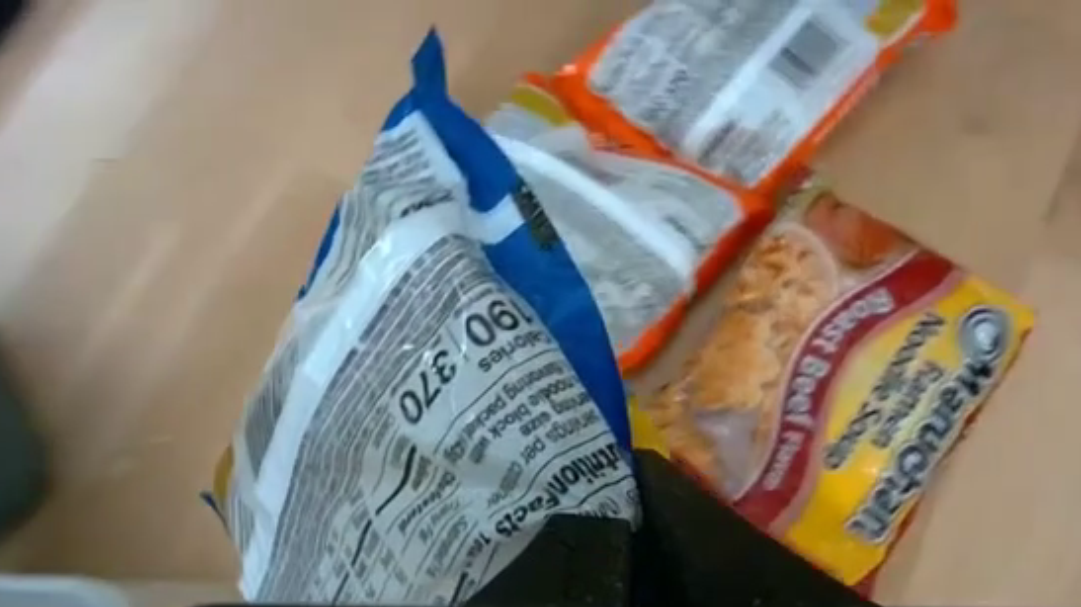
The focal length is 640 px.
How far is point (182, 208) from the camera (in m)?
0.313
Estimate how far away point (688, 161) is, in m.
0.271
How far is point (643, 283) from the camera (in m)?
0.242
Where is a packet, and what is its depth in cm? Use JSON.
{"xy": [811, 414], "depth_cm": 23.2}
